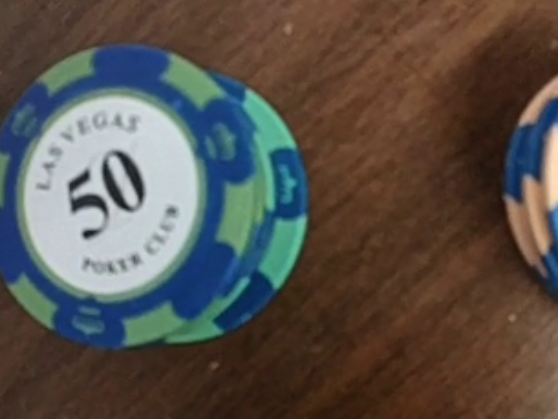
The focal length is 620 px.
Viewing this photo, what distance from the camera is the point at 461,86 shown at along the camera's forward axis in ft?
0.279

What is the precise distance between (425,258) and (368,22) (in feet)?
0.117

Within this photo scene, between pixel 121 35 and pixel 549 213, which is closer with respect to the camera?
pixel 549 213

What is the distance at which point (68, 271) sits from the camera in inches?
3.12

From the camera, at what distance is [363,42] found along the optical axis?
0.088 meters

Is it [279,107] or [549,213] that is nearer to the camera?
[549,213]

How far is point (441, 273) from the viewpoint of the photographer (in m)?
0.085

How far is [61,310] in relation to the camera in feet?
0.260

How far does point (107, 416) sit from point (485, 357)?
0.060 m

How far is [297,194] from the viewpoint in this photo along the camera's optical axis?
8.5cm

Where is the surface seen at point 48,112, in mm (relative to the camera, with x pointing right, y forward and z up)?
(-32, 80, 14)

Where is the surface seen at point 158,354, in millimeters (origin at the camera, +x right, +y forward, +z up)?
(-19, 91, -22)

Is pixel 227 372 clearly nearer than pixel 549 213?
No

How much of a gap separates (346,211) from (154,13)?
0.043 m

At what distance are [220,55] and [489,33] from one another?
1.56 inches

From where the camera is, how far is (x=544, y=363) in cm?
8.2

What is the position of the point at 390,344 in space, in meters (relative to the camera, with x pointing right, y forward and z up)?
(0.016, 0.086, -0.019)

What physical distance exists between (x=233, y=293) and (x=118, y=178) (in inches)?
0.84

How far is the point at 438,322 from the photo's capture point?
0.085 metres

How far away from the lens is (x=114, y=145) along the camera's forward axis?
0.259ft
